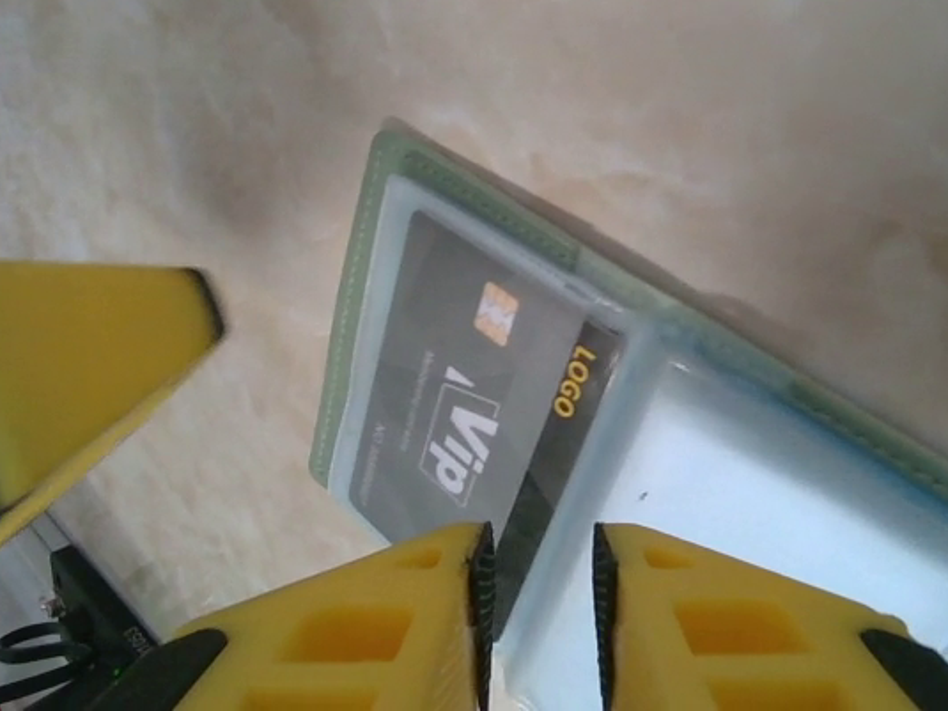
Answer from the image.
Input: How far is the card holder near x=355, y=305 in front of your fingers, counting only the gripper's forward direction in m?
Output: Something like 0.090 m.
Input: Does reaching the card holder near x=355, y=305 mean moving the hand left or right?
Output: left
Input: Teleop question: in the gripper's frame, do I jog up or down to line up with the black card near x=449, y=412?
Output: It's down.
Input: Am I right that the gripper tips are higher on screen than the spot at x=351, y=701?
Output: Yes.
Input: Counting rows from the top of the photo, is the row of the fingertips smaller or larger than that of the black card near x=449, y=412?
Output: The row number is larger for the fingertips.
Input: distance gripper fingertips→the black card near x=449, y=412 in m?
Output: About 0.068 m straight-line.
